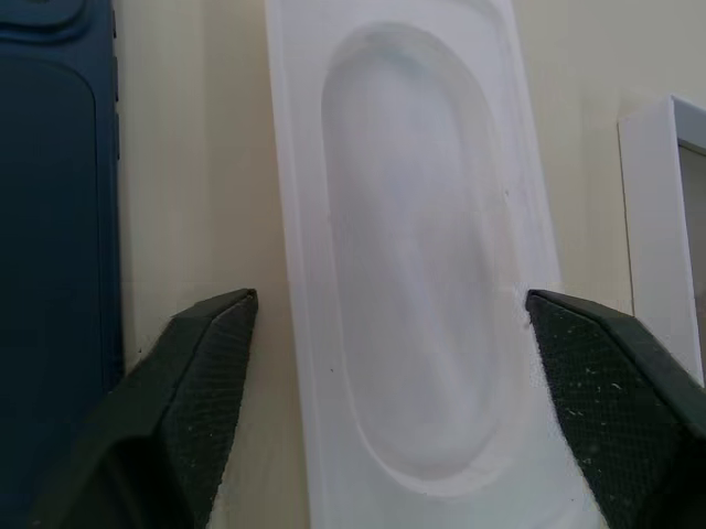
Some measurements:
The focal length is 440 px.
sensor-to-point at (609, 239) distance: 6.8 in
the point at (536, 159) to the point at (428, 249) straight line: 2.2 in
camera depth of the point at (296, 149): 4.2 in
